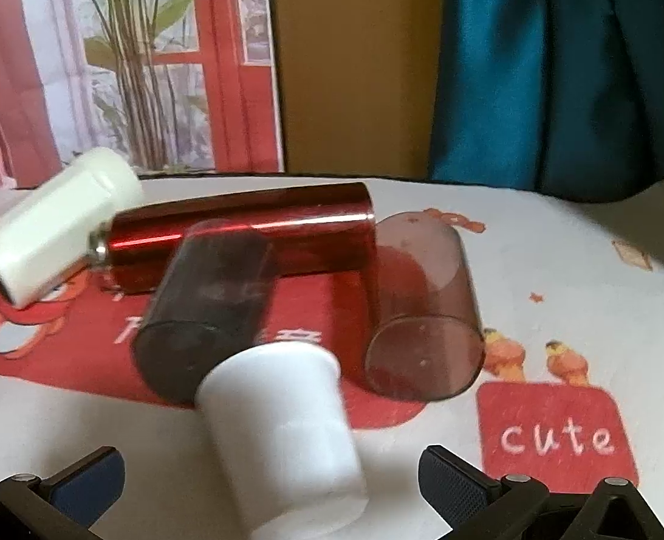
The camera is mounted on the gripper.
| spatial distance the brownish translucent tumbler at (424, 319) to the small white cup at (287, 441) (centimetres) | 8.6 |
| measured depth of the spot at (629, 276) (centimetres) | 34.8 |
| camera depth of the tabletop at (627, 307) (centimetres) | 31.0 |
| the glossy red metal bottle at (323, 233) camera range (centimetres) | 30.6 |
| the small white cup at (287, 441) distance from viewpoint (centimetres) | 15.6 |
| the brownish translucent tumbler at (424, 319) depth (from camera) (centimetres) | 20.5 |
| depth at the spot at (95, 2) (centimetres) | 55.1 |
